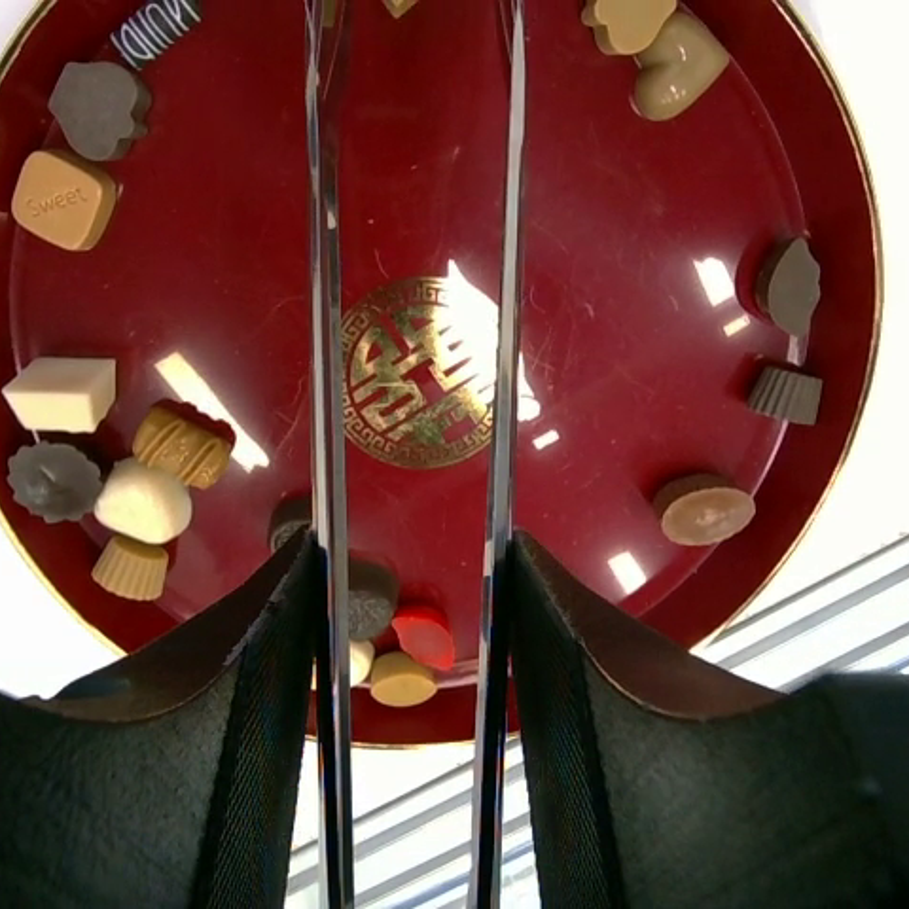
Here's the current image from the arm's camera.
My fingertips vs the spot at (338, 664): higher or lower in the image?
Higher.
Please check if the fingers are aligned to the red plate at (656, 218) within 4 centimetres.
No.
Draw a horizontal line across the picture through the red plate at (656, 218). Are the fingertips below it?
Yes.
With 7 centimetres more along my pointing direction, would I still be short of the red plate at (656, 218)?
Yes.
